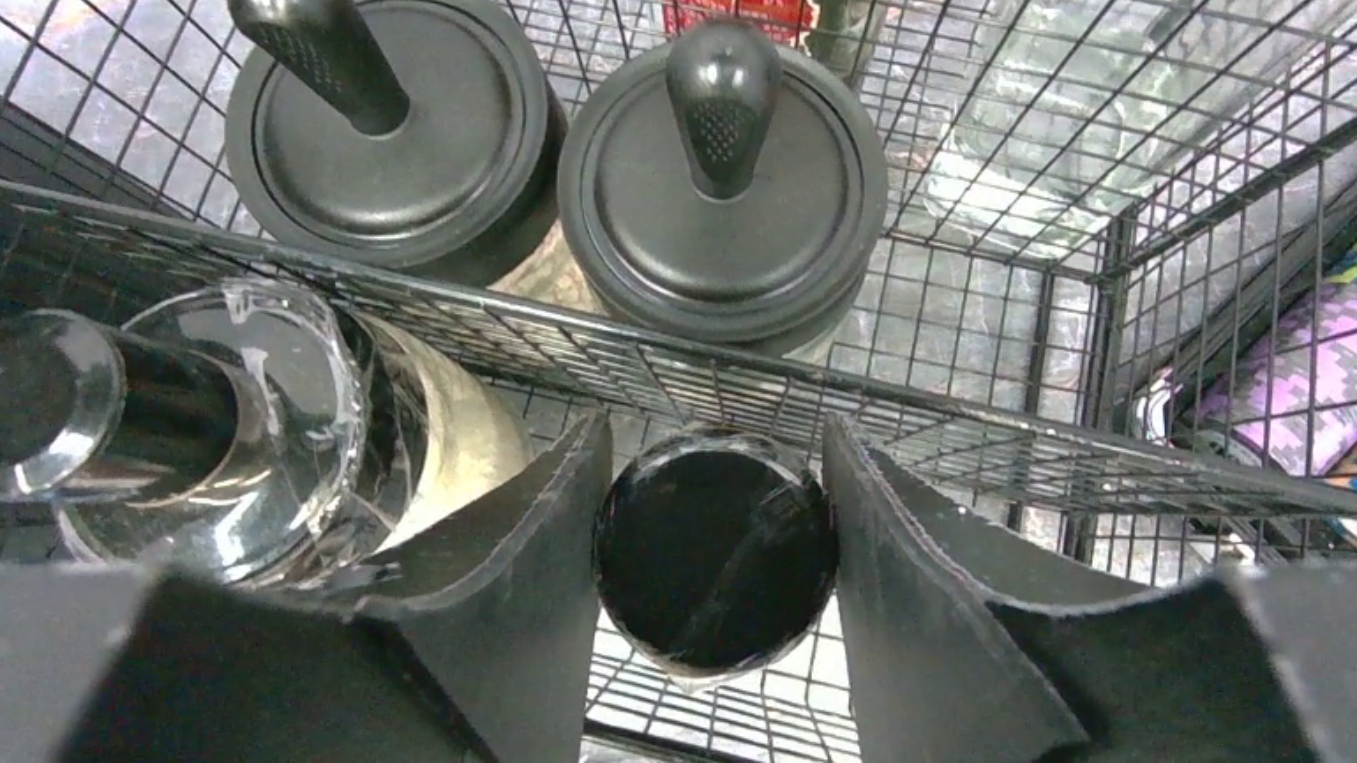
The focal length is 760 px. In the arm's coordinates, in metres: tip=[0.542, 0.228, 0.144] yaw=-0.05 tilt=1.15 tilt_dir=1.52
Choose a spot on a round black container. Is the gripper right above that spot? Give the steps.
Round black container: at (715, 541)
Where the gripper would land: (719, 429)
Gap right in the picture ≈ 0.000 m
Gap up in the picture ≈ -0.021 m
Picture right, in the arm's axes = (cos(yaw), sin(yaw)) = (cos(-0.05), sin(-0.05)) = (0.999, -0.050)
Picture up, in the arm's axes = (-sin(yaw), cos(yaw)) = (0.050, 0.999)
Move = gap right * picture right + gap up * picture up = 0.000 * (0.999, -0.050) + (-0.021) * (0.050, 0.999) = (-0.001, -0.021) m
New position = tip + move = (0.542, 0.228) + (-0.001, -0.021) = (0.541, 0.207) m
Length of the move = sqrt((-0.001)^2 + (-0.021)^2) = 0.021 m
Lined up (within 0.02 m)? 0.021 >= 0.02, so no
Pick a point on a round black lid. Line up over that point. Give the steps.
Round black lid: at (720, 170)
Where the gripper would land: (719, 429)
Gap right in the picture ≈ 0.001 m
Gap up in the picture ≈ 0.038 m
Picture right, in the arm's axes = (cos(yaw), sin(yaw)) = (cos(-0.05), sin(-0.05)) = (0.999, -0.050)
Picture up, in the arm's axes = (-sin(yaw), cos(yaw)) = (0.050, 0.999)
Move = gap right * picture right + gap up * picture up = 0.001 * (0.999, -0.050) + 0.038 * (0.050, 0.999) = (0.003, 0.038) m
New position = tip + move = (0.542, 0.228) + (0.003, 0.038) = (0.545, 0.266) m
Length of the move = sqrt(0.003^2 + 0.038^2) = 0.038 m
Lined up before moving (within 0.02 m)? 0.038 >= 0.02, so no
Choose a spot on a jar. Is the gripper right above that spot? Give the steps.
Jar: at (247, 437)
Where the gripper would land: (719, 429)
Gap right in the picture ≈ -0.075 m
Gap up in the picture ≈ -0.006 m
Picture right, in the arm's axes = (cos(yaw), sin(yaw)) = (cos(-0.05), sin(-0.05)) = (0.999, -0.050)
Picture up, in the arm's axes = (-sin(yaw), cos(yaw)) = (0.050, 0.999)
Move = gap right * picture right + gap up * picture up = -0.075 * (0.999, -0.050) + (-0.006) * (0.050, 0.999) = (-0.075, -0.002) m
New position = tip + move = (0.542, 0.228) + (-0.075, -0.002) = (0.467, 0.226) m
Length of the move = sqrt((-0.075)^2 + (-0.002)^2) = 0.075 m
Lined up (within 0.02 m)? 0.075 >= 0.02, so no
